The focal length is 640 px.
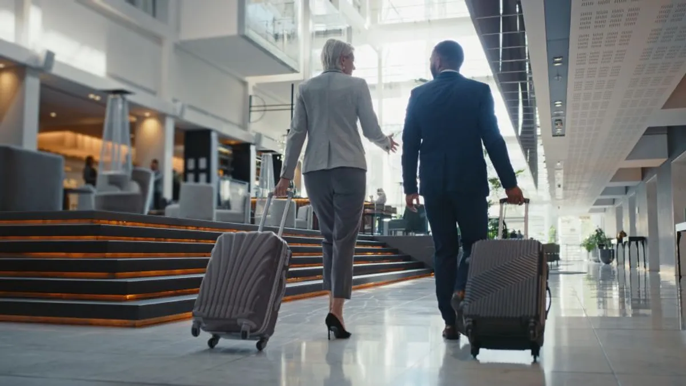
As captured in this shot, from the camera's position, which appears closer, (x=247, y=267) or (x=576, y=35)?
(x=247, y=267)

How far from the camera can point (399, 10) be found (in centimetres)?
2544

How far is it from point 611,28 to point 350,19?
56.7ft

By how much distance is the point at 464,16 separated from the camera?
2483cm

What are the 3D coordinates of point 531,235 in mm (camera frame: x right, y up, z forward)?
(9197, -2093, 31312)

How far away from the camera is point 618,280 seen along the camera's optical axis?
975 centimetres

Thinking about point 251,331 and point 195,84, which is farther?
point 195,84

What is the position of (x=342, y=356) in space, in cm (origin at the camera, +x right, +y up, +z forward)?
(0, -63, 249)

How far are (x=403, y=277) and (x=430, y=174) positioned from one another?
7489 millimetres

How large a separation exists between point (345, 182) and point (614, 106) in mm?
8246

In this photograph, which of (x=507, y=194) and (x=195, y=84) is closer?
(x=507, y=194)

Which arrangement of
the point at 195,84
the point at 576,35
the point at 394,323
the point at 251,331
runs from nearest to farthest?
the point at 251,331
the point at 394,323
the point at 576,35
the point at 195,84

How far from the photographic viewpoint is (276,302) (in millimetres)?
2756

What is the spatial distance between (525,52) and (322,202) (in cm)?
617

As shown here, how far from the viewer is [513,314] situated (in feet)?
7.68

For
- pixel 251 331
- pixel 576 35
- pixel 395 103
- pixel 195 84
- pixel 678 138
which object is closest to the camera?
pixel 251 331

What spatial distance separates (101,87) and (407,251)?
6.93 metres

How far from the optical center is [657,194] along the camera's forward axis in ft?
54.7

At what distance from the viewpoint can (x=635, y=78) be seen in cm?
859

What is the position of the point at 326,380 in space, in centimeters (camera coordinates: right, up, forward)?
(-5, -59, 202)

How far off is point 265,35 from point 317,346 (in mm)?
14507

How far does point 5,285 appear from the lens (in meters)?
4.26

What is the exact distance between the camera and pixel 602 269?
1612 cm
